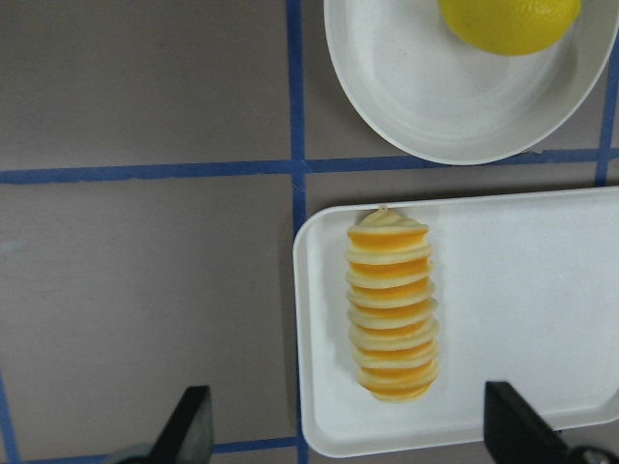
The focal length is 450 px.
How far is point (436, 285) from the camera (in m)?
0.360
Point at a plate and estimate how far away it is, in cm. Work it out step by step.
Pixel: (450, 101)
Opposite edges: (339, 82), (595, 82)
Size in the image = 595 - 339 = 256 px
True size ≈ 17.6 cm
Depth = focal length · true size / size in the image = 450 · 17.6 / 256 = 30.9 cm
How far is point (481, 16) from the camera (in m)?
0.260
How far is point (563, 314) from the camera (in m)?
0.381
